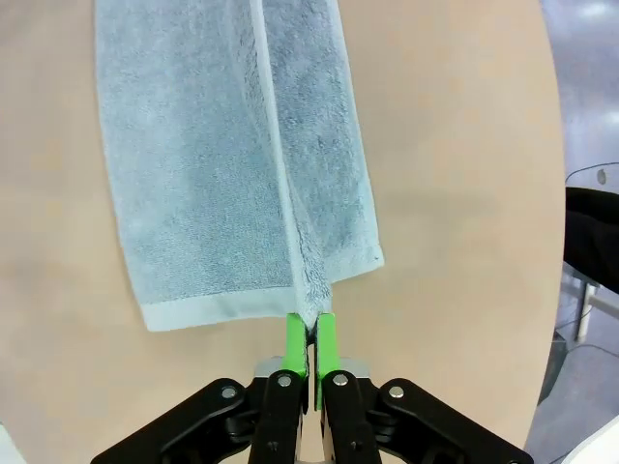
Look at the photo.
does the camera sit more than 50 cm from pixel (x=377, y=228)
Answer yes or no.
No.
Pixel (x=316, y=246) and pixel (x=414, y=155): distance? (Unit: centimetres)
9.2 cm.
Is pixel (x=316, y=246) nearer to the camera than pixel (x=588, y=183), or the other way round?
Pixel (x=316, y=246).
